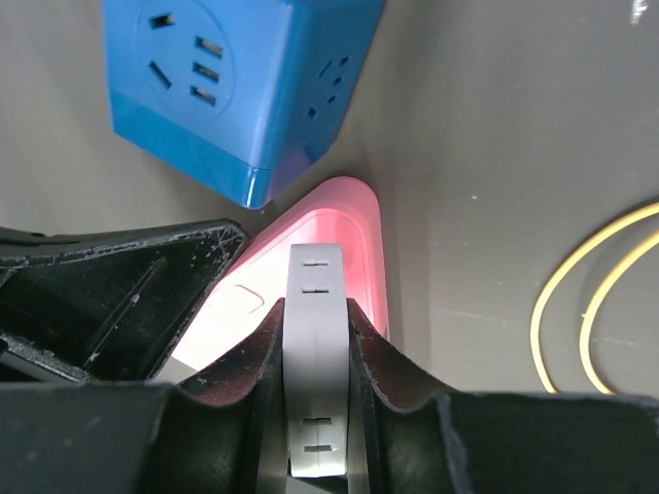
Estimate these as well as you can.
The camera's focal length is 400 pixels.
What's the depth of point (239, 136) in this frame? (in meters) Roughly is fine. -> Looks like 0.11 m.
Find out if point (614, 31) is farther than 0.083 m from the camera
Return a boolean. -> True
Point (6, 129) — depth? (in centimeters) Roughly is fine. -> The depth is 25 cm.
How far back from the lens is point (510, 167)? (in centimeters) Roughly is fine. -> It's roughly 14 cm from the lens.
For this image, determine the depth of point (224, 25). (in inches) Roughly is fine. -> 4 in from the camera.
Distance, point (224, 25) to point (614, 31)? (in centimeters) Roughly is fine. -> About 11 cm.
